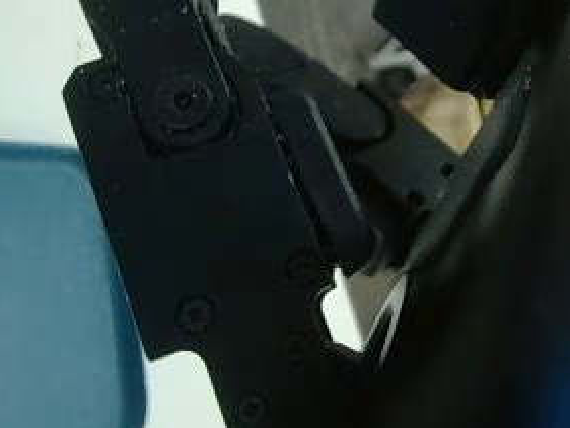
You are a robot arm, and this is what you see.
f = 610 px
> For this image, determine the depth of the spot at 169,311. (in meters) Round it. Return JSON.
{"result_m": 0.07}
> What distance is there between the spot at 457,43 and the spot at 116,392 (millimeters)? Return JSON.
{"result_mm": 316}
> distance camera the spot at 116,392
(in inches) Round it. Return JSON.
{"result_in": 14}
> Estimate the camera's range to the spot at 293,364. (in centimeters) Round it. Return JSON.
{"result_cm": 7}
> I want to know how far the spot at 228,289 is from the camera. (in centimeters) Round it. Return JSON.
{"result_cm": 7}
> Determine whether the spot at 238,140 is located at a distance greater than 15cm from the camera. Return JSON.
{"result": false}
